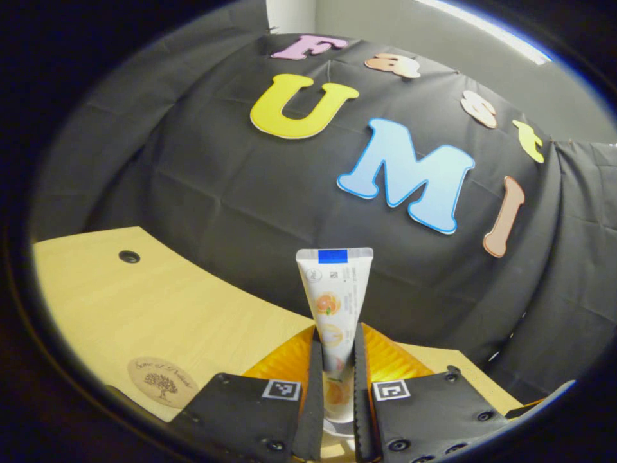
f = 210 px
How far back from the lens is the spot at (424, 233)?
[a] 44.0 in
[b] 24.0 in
[b] 24.0 in
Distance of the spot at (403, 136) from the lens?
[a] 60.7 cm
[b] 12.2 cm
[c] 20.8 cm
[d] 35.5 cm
[a] 60.7 cm
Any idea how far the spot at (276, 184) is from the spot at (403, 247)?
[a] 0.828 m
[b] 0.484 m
[b] 0.484 m
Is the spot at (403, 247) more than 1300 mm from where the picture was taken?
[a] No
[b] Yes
[a] No
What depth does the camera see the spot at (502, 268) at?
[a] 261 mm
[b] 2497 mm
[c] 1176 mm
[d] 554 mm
[d] 554 mm
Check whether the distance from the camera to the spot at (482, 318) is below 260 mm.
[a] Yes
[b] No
[b] No
